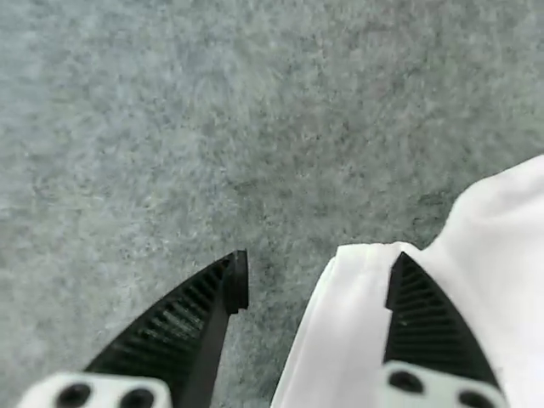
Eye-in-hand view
<question>From where this photo was taken, how far away is the point at 298,205? (Unit: mm) Answer in a sentence.</question>
<answer>The distance between the camera and the point at 298,205 comes out to 133 mm.</answer>
<question>the depth at the point at 95,189? (Unit: mm) Answer in a sentence.</question>
<answer>The distance from the camera to the point at 95,189 is 127 mm.</answer>
<question>How much distance separates the camera from the point at 16,89? (Unit: mm) Answer in a sentence.</question>
<answer>The distance from the camera to the point at 16,89 is 122 mm.</answer>
<question>Tell me the distance from the viewpoint to the point at 474,56. (Unit: mm) Answer in a sentence.</question>
<answer>In this image, the depth of the point at 474,56 is roughly 134 mm.</answer>
